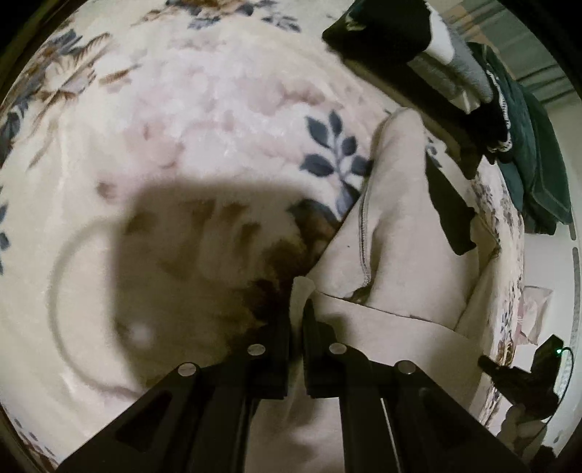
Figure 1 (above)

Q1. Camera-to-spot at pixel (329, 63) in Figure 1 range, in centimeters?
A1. 15.6 centimetres.

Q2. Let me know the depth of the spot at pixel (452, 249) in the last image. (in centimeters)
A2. 21.1 centimetres.

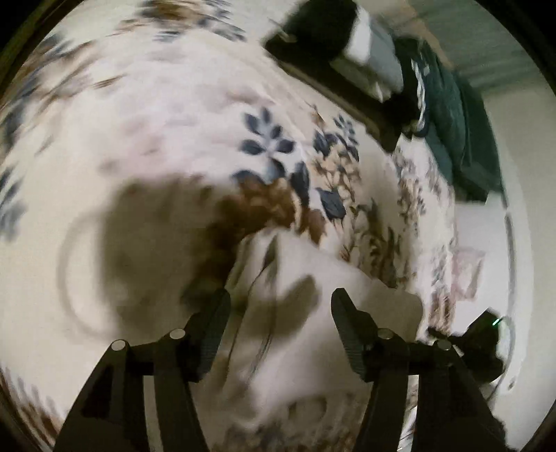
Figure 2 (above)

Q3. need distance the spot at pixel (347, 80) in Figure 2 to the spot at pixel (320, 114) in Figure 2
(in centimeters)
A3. 7.5 centimetres.

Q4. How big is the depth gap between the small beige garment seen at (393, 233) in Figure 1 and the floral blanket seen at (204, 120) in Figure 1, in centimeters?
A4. 4.1 centimetres.

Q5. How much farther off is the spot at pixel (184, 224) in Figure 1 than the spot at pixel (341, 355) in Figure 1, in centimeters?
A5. 2.7 centimetres.

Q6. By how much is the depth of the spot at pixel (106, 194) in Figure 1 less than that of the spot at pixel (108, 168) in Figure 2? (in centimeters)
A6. 3.2 centimetres.

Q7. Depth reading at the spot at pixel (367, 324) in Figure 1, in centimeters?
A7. 13.4 centimetres.

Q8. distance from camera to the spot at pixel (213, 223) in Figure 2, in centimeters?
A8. 16.3 centimetres.

